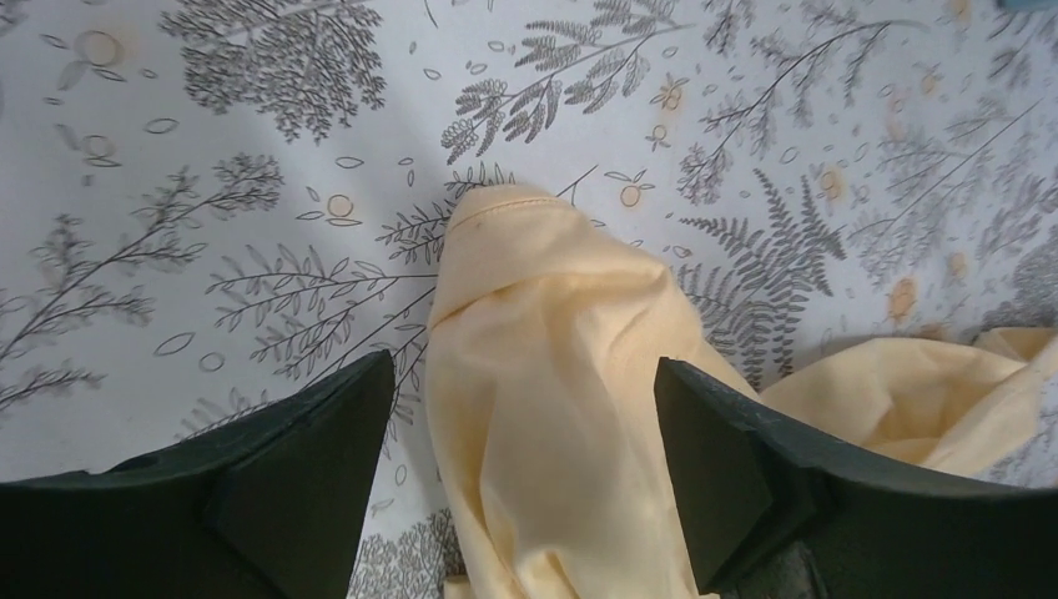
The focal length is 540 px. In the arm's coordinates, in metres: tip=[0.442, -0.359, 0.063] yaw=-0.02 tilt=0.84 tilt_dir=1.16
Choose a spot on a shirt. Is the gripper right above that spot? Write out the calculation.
Shirt: at (550, 362)
Where the gripper would land: (511, 365)
Offset right in the image ≈ 0.012 m
Offset up in the image ≈ 0.000 m
Image right, in the arm's axes = (cos(yaw), sin(yaw)) = (cos(-0.02), sin(-0.02)) = (1.000, -0.020)
Image up, in the arm's axes = (-sin(yaw), cos(yaw)) = (0.020, 1.000)
Move = offset right × image right + offset up × image up = 0.012 × (1.000, -0.020) + 0.000 × (0.020, 1.000) = (0.012, 0.000) m
Target = tip + move = (0.442, -0.359) + (0.012, 0.000) = (0.454, -0.359) m
Distance to move = √(0.012² + 0.000²) = 0.012 m
Lined up (within 0.02 m)? 0.012 < 0.02, so yes
